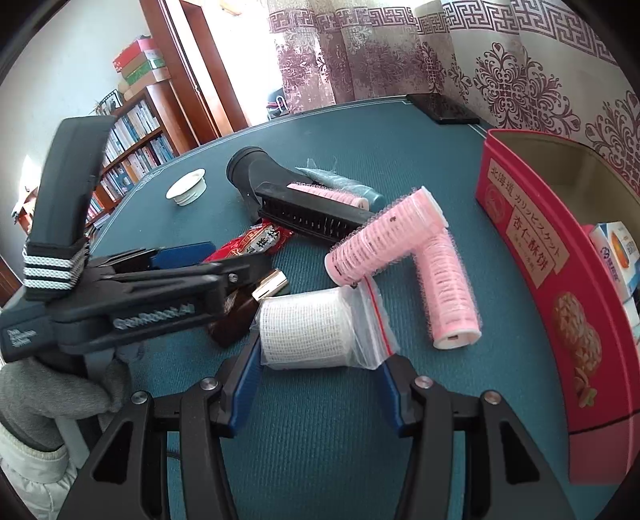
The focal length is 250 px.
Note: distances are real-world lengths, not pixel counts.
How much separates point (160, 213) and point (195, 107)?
1.21 m

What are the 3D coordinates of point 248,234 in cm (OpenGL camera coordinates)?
(-5.0, 2.8, -17.5)

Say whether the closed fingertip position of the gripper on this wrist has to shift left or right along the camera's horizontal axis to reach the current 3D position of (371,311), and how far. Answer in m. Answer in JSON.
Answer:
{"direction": "right", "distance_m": 0.024}

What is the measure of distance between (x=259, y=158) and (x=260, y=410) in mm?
215

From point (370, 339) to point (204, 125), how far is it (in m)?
1.53

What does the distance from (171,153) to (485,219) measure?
4.857ft

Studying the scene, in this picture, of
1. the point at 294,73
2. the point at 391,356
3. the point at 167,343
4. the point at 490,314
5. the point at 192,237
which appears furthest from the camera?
the point at 294,73

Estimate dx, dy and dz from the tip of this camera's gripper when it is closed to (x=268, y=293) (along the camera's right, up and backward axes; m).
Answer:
(-0.030, 0.024, -0.018)

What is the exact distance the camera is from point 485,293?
0.399ft

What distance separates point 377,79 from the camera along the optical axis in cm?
38.8

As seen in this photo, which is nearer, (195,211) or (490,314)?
(490,314)

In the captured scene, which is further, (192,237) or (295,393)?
(192,237)

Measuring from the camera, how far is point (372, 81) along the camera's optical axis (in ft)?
1.29

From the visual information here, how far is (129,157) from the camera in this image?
106.1 centimetres

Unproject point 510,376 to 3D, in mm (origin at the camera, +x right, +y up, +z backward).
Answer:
(101, -54, -89)

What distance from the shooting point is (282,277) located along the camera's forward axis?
15.3cm

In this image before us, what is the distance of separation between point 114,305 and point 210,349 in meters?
0.09

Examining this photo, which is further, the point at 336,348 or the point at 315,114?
the point at 315,114

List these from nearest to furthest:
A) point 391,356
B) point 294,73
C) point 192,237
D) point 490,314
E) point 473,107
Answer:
point 391,356, point 490,314, point 192,237, point 473,107, point 294,73

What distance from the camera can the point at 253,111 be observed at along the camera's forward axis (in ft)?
7.83

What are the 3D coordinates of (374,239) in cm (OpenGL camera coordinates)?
(3.0, 1.7, -12.2)

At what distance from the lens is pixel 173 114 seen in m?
0.99

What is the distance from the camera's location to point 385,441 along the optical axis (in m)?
0.09

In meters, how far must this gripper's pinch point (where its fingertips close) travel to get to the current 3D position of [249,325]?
0.05

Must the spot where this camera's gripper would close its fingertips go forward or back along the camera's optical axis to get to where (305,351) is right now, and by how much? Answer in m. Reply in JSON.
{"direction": "back", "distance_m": 0.028}

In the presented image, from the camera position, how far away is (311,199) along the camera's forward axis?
0.525ft
